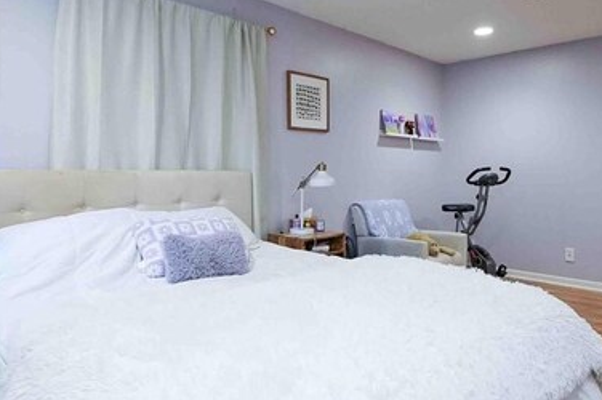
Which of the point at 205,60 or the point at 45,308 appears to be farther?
the point at 205,60

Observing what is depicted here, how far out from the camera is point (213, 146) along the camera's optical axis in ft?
10.0

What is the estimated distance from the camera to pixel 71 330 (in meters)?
1.34

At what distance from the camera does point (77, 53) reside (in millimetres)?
2492

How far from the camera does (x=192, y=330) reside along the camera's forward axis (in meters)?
1.34

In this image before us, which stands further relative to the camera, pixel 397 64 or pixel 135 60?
pixel 397 64

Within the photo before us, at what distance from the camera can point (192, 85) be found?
2.98 metres

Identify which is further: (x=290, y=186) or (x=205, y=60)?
(x=290, y=186)

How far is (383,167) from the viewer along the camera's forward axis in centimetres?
451

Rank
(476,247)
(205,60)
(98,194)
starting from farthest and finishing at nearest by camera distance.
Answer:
1. (476,247)
2. (205,60)
3. (98,194)

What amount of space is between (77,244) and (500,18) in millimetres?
3641

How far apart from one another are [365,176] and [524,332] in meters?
3.03

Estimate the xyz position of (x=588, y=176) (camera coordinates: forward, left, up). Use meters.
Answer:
(4.20, -2.94, 0.24)

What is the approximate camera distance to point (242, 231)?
2.70 m

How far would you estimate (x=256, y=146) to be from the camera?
10.7 ft

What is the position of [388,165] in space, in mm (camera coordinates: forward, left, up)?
(4571, -953, 379)

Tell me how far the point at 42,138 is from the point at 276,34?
1.90m

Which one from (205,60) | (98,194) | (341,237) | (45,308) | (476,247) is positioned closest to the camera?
(45,308)

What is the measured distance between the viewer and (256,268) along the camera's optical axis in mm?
2316

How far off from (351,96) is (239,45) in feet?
4.54

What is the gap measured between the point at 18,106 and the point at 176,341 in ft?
6.03

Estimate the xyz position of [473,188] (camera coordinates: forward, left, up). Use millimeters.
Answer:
(5134, -2117, 155)

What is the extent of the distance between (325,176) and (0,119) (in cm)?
202
